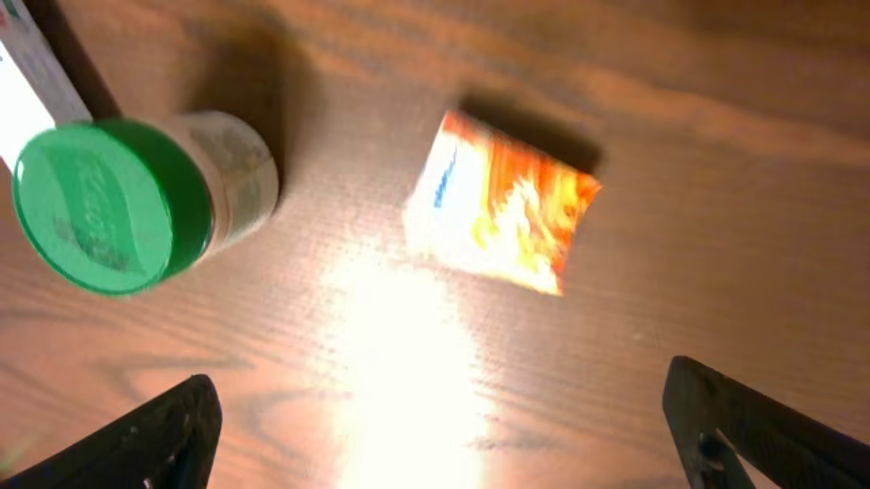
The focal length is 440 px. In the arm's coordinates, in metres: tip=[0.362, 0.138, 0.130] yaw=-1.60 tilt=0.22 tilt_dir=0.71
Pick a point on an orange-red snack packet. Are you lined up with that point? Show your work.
Orange-red snack packet: pixel (499, 201)
Going straight down, the gripper lands at: (469, 252)
Error right in the image ≈ 0.012 m
Error up in the image ≈ 0.025 m
Image right, in the arm's axes = (cos(yaw), sin(yaw)) = (cos(-1.60), sin(-1.60)) = (-0.029, -1.000)
Image up, in the arm's axes = (-sin(yaw), cos(yaw)) = (1.000, -0.029)
Move = error right × image right + error up × image up = 0.012 × (-0.029, -1.000) + 0.025 × (1.000, -0.029) = (0.025, -0.013) m
Target = tip + move = (0.362, 0.138) + (0.025, -0.013) = (0.387, 0.125) m
Distance to move = √(0.025² + (-0.013)²) = 0.028 m
Lined up (within 0.02 m)? 0.028 ≥ 0.02, so no
